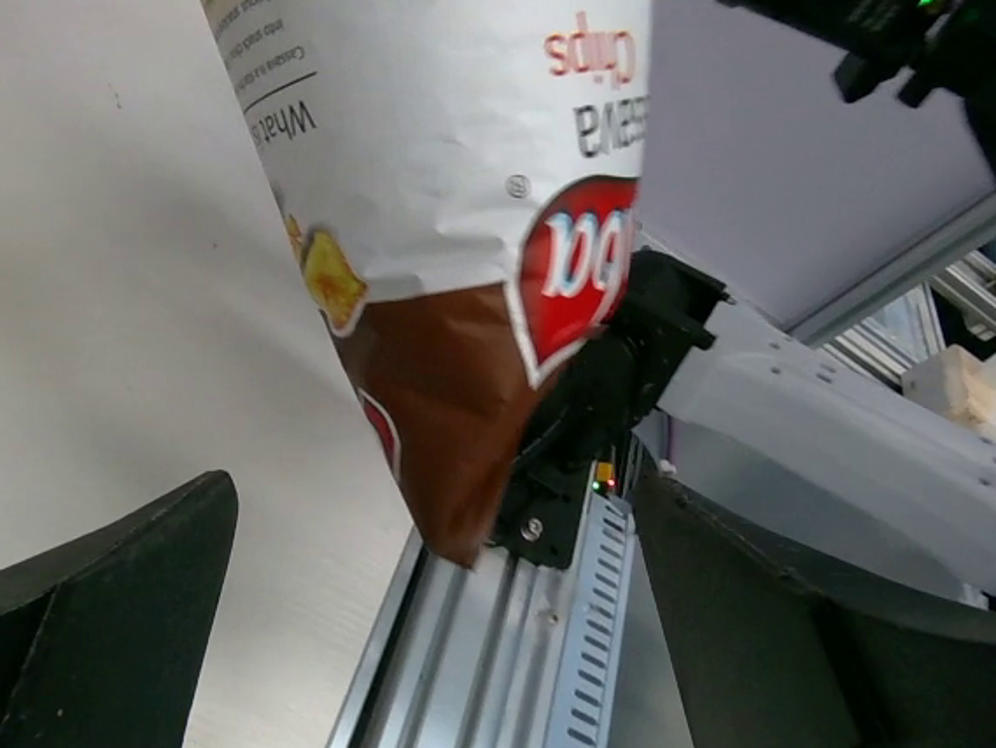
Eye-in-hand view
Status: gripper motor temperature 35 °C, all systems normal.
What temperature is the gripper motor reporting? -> The gripper motor is reporting 35 °C.
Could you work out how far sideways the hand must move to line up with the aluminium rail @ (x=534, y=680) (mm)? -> right: 50 mm
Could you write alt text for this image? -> A white and brown snack bag with a red logo hangs upside down between two dark gripper fingers, with metal rails behind it.
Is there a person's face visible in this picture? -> No, there isn't.
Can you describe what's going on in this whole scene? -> A snack bag with upside-down printing fills the upper middle of the view, with a dark gripper finger at each side. Behind it are a pale flat surface, metal rails and some black equipment with small lights. More metal framing shows off to the right.
